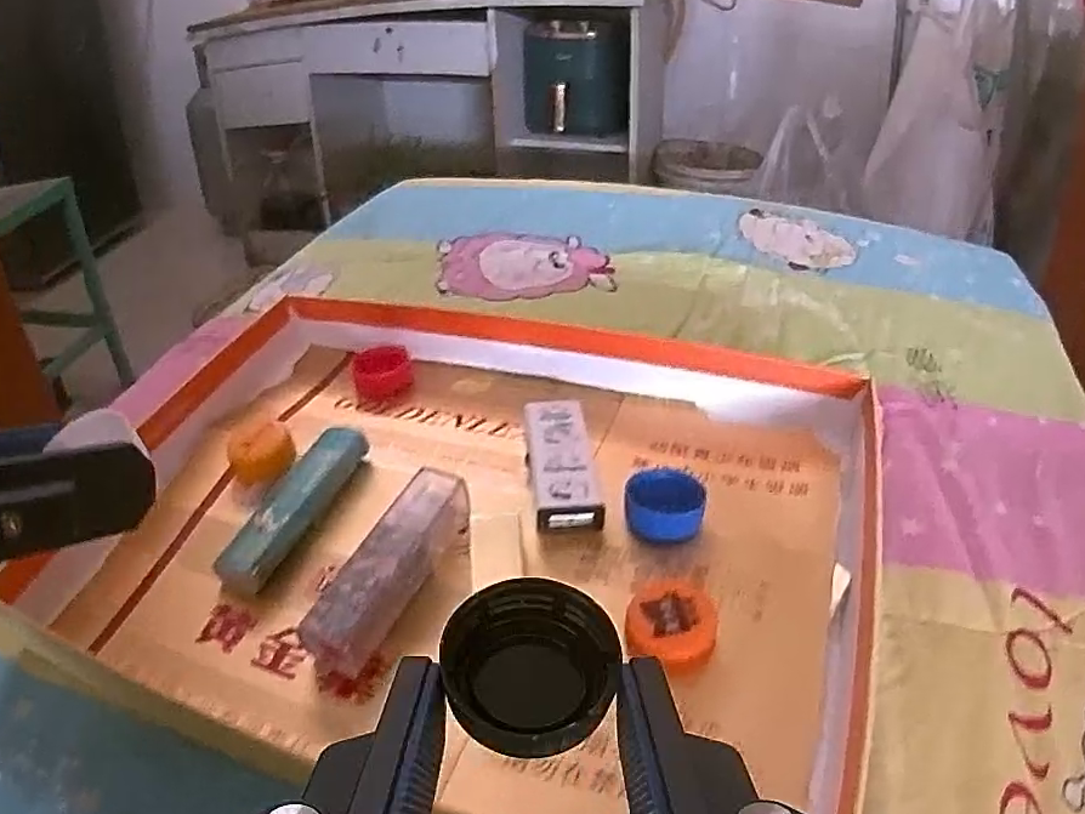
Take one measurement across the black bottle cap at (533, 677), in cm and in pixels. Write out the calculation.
Actual size ≈ 3.1 cm
Edges: (517, 579), (547, 757)
Size in the image = √((547 − 517)² + (757 − 579)²) = 181 px
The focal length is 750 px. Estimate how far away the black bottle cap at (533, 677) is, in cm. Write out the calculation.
Depth = focal length × actual size / size in the image = 750 × 3.1 / 181 = 12.8 cm
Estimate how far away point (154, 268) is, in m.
2.181
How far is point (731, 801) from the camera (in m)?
0.082
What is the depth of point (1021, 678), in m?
0.221
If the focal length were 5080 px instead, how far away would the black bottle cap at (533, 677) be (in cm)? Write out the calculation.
Depth = focal length × actual size / size in the image = 5080 × 3.1 / 181 = 87.0 cm
